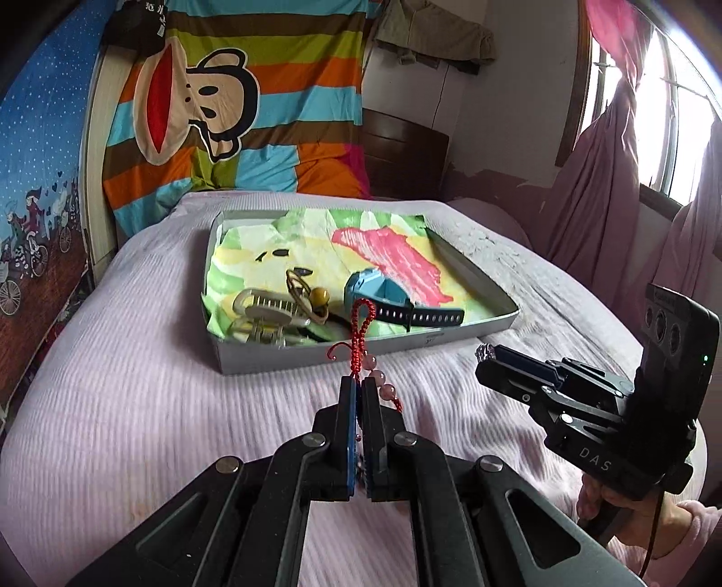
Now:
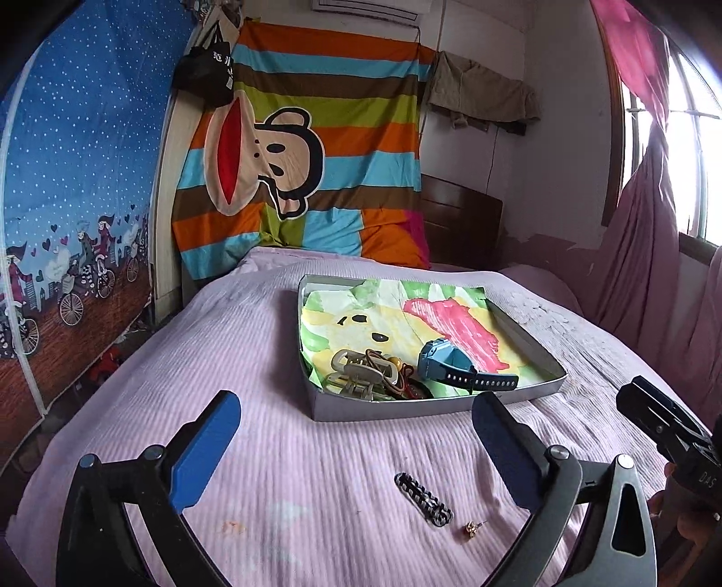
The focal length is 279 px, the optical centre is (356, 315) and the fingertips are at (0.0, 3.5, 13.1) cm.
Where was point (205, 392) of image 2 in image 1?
[104, 357]
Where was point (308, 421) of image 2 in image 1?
[215, 378]
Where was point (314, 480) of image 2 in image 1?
[221, 449]
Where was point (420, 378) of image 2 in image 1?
[347, 315]
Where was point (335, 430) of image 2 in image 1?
[247, 385]
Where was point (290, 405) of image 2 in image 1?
[195, 360]
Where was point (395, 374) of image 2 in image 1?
[309, 312]
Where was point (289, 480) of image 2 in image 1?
[192, 452]
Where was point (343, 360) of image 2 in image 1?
[247, 301]
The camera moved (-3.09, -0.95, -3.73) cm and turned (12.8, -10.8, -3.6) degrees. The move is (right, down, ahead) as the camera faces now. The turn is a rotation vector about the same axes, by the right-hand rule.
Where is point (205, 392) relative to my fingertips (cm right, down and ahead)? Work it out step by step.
In image 1: (104, 357)
Lens distortion: too large to triangulate
Estimated depth: about 18.7 cm
Right of the camera: about -11.7 cm
Down from the camera: about 6.0 cm
From the fingertips = (right, down, depth) - fingertips = (-11.7, 6.0, 18.7) - (0.0, 3.5, 13.1) = (-11.7, 2.5, 5.6) cm
Is that point where the fingertips would close? no
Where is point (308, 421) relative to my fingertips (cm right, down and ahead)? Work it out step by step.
In image 1: (215, 378)
Lens distortion: too large to triangulate
Estimated depth: about 21.8 cm
Right of the camera: about -4.0 cm
Down from the camera: about 8.9 cm
From the fingertips = (right, down, depth) - fingertips = (-4.0, 8.9, 21.8) - (0.0, 3.5, 13.1) = (-4.0, 5.4, 8.7) cm
Is that point where the fingertips would close? no
